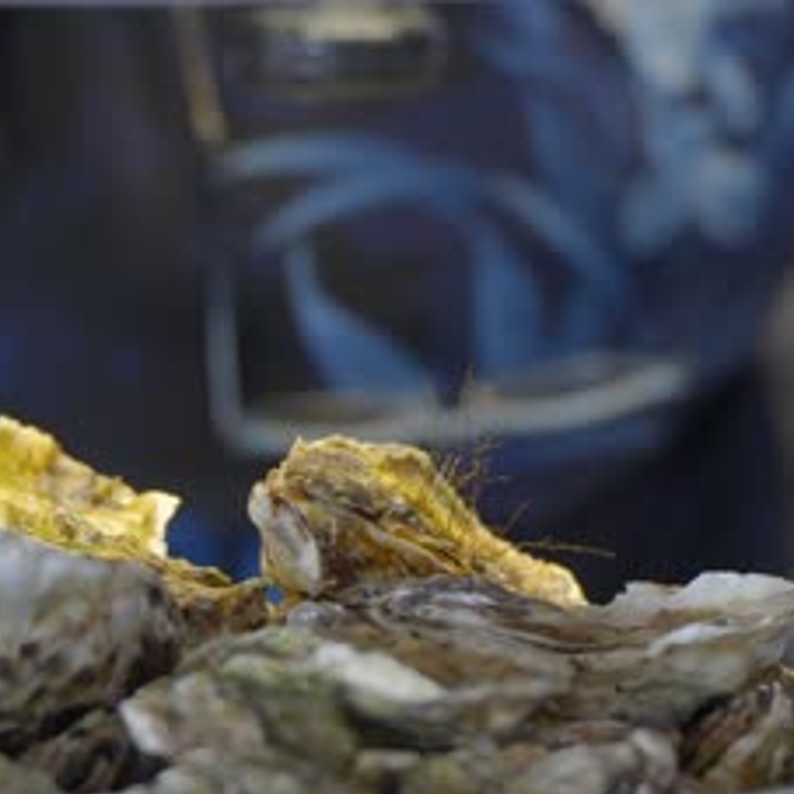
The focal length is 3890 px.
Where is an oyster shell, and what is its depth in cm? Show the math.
Pixel: (585, 638)
Edge pixels: (292, 617), (781, 645)
Apparent span = sqrt((781 - 292)**2 + (645 - 617)**2) = 490 px
True span ~ 10.0 cm
Depth = focal length * true span / apparent span = 3890 * 10.0 / 490 = 79.4 cm
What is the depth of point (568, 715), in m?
0.778
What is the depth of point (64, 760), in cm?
75.2
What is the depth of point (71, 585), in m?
0.764
